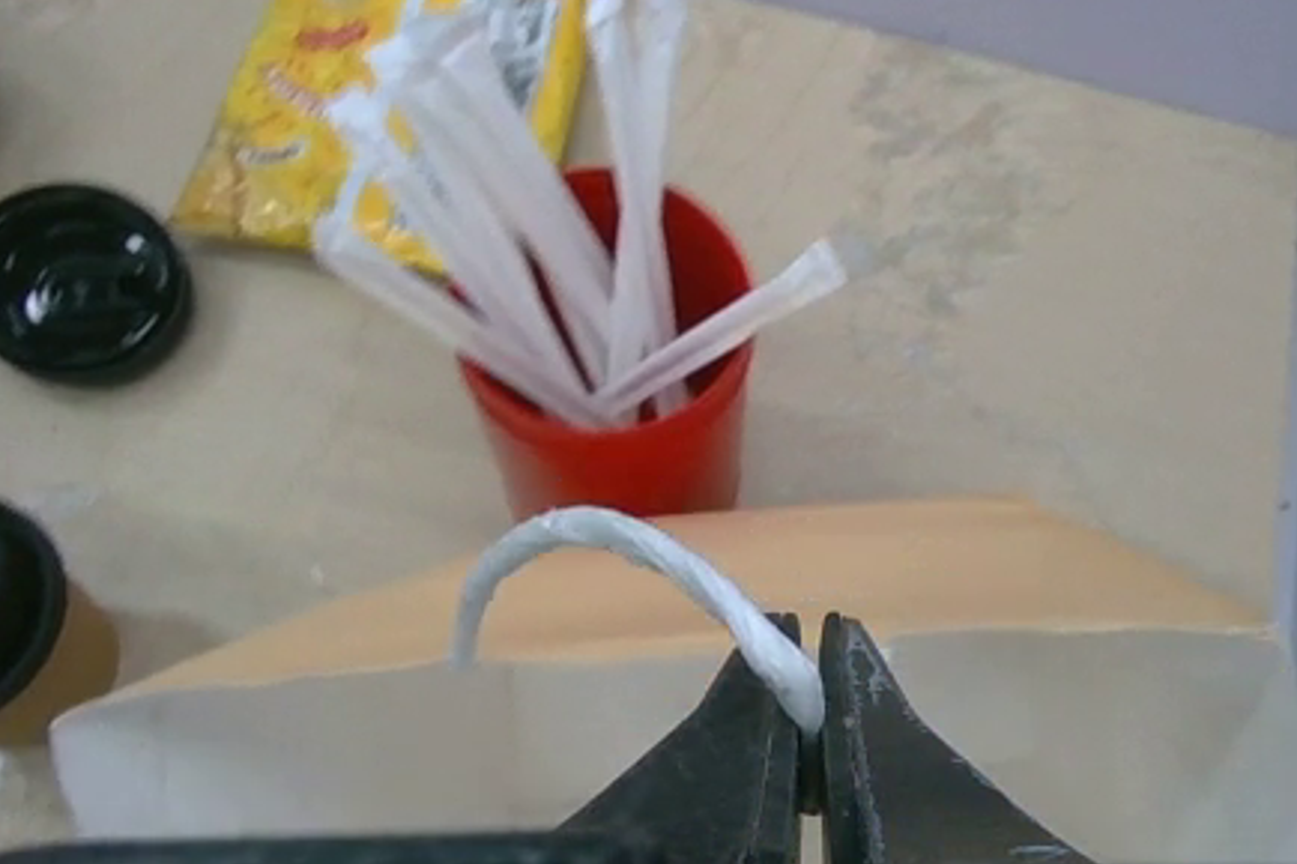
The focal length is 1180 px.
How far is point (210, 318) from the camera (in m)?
0.546
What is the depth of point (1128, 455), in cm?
57.2
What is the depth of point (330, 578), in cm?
50.6
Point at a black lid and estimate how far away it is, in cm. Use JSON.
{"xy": [67, 273], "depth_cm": 52.0}
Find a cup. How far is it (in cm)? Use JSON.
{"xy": [670, 464], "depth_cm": 42.3}
